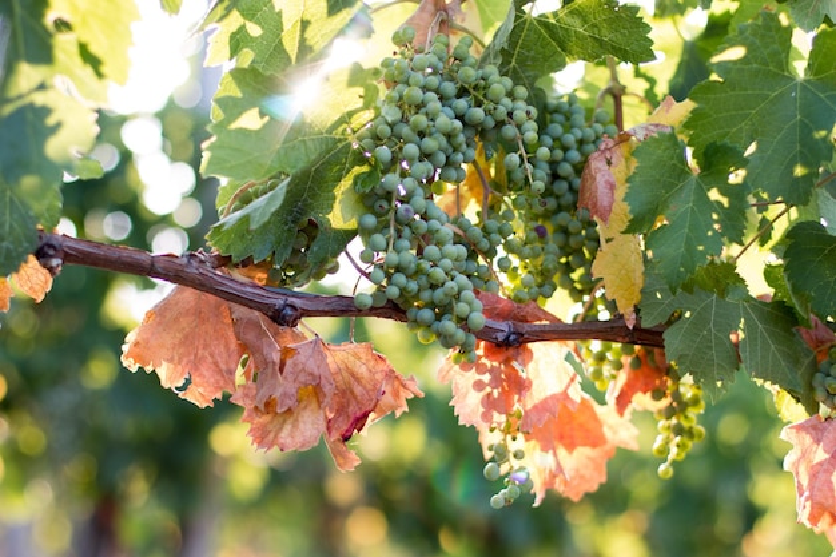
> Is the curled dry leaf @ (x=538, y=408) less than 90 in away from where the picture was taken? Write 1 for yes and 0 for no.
1
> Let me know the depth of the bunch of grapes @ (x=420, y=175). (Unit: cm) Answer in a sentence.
In camera coordinates, the bunch of grapes @ (x=420, y=175) has a depth of 82.7 cm.
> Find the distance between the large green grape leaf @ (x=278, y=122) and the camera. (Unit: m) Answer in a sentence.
The distance between the lens and the large green grape leaf @ (x=278, y=122) is 0.815 m.
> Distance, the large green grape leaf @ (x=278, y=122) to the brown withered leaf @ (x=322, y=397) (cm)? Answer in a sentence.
Going straight from the large green grape leaf @ (x=278, y=122) to the brown withered leaf @ (x=322, y=397) covers 15.8 cm.
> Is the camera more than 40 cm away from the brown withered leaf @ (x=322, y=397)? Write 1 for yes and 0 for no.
1
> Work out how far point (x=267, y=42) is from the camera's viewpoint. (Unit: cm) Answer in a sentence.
Point (x=267, y=42) lies at roughly 83.8 cm from the camera.
